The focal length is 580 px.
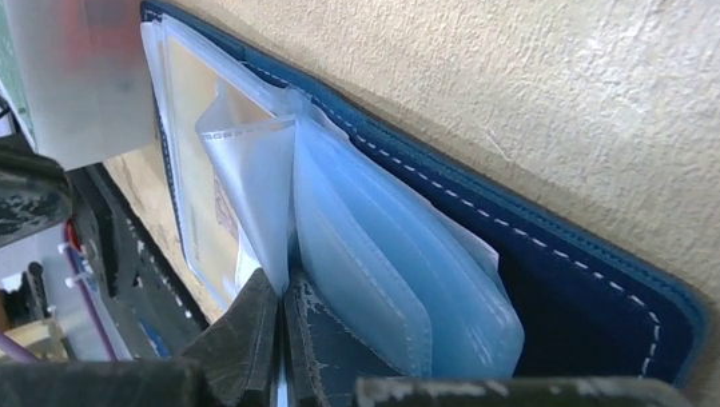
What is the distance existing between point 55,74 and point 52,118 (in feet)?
0.05

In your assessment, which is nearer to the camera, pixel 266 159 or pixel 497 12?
pixel 497 12

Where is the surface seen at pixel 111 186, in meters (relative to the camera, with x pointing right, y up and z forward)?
(-0.134, 0.009, 0.298)

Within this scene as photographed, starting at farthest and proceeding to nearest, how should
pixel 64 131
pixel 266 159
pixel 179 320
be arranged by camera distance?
pixel 179 320 > pixel 64 131 > pixel 266 159

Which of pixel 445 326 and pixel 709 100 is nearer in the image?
pixel 709 100

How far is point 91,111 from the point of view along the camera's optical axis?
187 mm

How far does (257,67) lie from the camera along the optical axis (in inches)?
5.10

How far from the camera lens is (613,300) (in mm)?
79

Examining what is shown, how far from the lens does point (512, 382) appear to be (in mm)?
35

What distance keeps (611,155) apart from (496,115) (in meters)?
0.02

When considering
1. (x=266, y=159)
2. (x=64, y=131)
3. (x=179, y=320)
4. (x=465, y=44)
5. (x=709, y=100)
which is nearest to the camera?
(x=709, y=100)

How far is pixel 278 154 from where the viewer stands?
0.12 metres

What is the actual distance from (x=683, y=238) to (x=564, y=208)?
15 mm

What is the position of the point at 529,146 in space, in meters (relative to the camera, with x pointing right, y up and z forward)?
(0.024, 0.008, 0.085)

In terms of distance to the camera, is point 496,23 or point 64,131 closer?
point 496,23

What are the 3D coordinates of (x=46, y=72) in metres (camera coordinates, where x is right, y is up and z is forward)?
(-0.097, 0.041, 0.168)

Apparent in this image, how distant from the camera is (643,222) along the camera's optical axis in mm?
76

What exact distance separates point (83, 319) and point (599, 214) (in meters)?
0.48

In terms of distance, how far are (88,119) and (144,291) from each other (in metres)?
0.13

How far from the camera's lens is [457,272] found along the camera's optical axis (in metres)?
0.09

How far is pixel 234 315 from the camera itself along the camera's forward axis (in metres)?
0.10

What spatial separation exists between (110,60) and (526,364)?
0.15 meters

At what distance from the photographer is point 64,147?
18.8 centimetres
